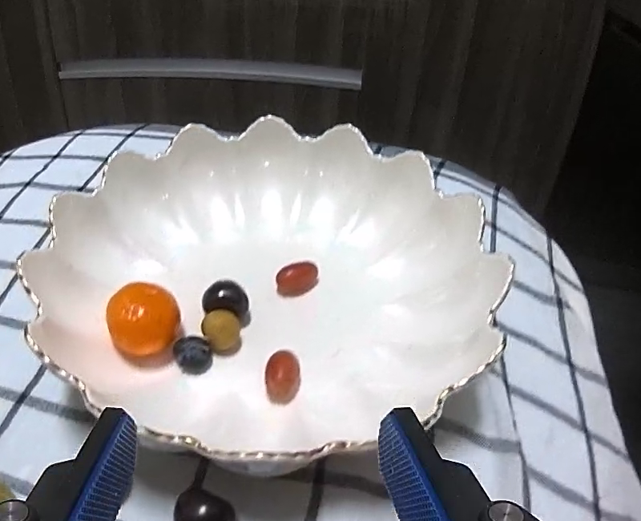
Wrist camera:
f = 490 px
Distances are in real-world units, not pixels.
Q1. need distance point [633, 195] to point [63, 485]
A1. 29.5 in

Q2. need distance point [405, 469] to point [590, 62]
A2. 33.9 in

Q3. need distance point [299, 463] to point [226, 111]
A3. 31.4 in

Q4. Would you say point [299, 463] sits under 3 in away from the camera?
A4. no

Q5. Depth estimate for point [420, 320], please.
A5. 11.9 in

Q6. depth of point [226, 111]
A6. 34.5 in

